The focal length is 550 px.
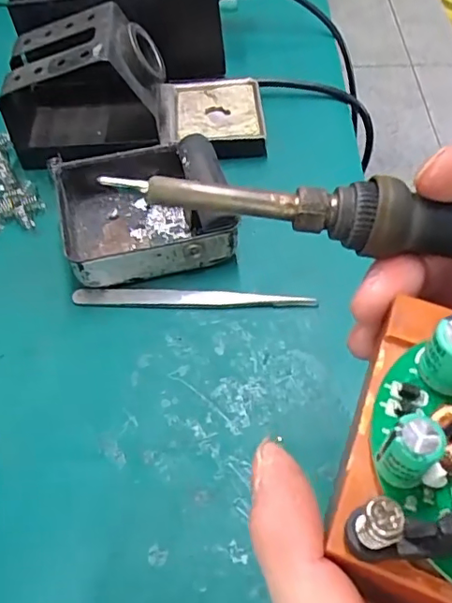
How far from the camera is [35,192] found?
34.1 cm

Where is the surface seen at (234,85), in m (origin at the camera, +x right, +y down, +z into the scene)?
(0.006, -0.152, 0.392)

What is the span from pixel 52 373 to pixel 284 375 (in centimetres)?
11.4

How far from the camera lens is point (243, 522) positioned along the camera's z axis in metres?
0.229

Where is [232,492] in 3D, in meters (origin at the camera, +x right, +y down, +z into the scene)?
(0.003, 0.082, 0.236)

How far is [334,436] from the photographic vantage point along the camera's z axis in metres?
0.250

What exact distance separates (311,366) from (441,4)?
81.82 inches

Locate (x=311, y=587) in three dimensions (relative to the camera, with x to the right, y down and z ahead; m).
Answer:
(0.016, 0.054, 0.104)

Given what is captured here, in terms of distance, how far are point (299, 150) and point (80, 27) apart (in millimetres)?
186

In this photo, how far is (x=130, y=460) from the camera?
0.804 feet

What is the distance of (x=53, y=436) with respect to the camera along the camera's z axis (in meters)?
0.250

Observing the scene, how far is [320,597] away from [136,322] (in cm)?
20.1

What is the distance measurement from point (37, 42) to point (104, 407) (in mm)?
239

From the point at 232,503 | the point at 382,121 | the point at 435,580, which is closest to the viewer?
the point at 435,580

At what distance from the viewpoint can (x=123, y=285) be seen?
301mm

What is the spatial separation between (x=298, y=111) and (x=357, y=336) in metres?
0.294

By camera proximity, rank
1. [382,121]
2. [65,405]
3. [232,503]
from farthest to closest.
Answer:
[382,121], [65,405], [232,503]

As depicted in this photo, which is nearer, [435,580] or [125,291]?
[435,580]

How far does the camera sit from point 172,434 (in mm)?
253

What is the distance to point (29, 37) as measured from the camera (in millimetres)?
355

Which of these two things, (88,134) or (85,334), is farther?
(88,134)

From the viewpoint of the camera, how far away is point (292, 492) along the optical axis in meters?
0.114

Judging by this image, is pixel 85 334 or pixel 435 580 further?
pixel 85 334
